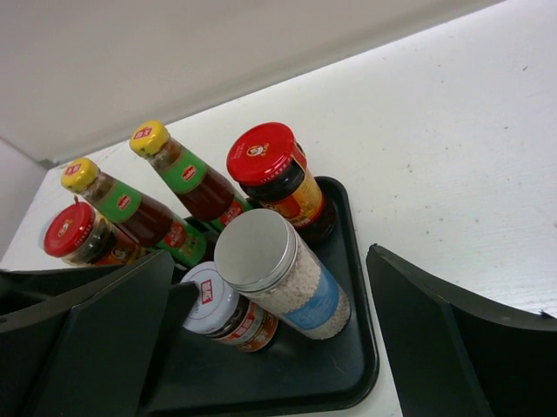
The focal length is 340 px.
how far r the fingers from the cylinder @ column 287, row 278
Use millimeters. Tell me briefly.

The cylinder @ column 287, row 278 is 78mm away.

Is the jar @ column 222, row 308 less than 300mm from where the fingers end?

Yes

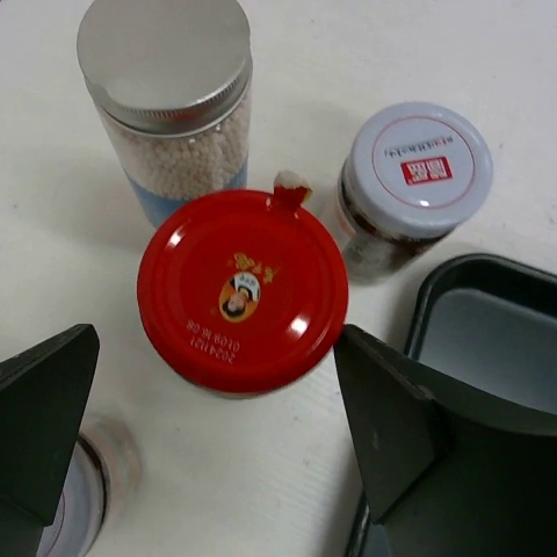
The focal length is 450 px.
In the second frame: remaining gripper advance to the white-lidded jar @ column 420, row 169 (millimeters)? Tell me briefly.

Close to 79mm.

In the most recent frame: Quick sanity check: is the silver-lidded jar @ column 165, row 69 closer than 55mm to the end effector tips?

No

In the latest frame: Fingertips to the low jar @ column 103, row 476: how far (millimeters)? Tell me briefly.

Approximately 87mm.

